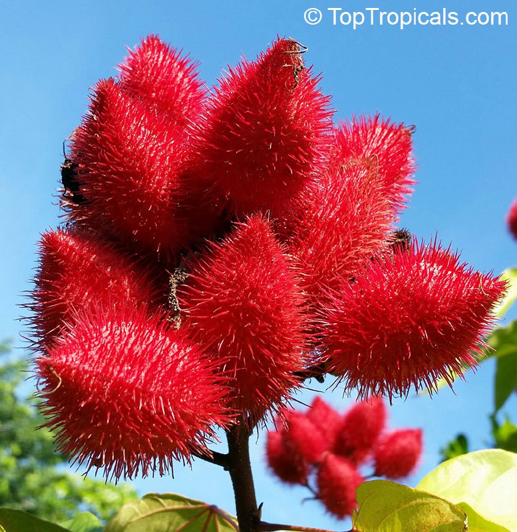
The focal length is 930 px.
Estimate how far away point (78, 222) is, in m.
0.261
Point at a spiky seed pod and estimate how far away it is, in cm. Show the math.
Position in the image: (247, 315)
Opposite edges: (233, 229), (265, 411)
Apparent size = √((265 − 233)² + (411 − 229)²) = 185 px
True size ≈ 4.6 cm
Distance = focal length × true size ÷ apparent size = 930 × 4.6 ÷ 185 = 23.1 cm
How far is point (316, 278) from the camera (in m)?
0.247
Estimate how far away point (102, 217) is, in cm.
25.1
